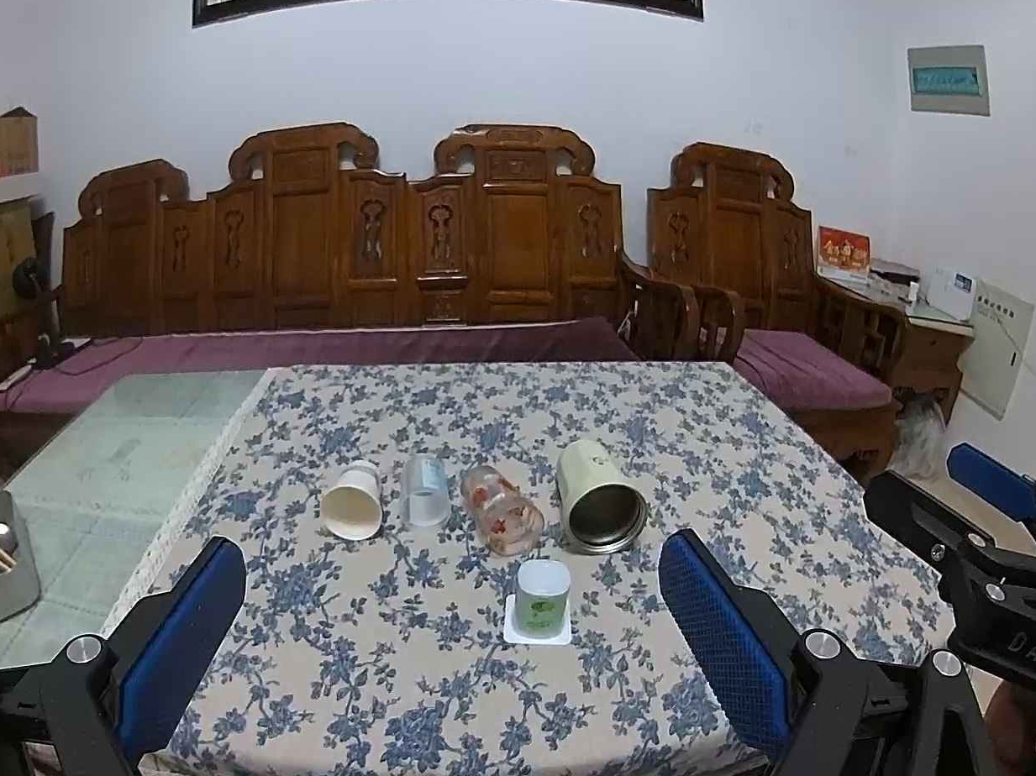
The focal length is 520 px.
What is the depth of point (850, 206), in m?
1.538
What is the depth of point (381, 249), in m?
1.618
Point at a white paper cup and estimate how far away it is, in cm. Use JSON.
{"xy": [349, 510], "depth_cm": 55.7}
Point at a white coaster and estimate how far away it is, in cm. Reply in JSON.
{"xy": [512, 635], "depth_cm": 43.9}
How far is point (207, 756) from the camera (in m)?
0.307
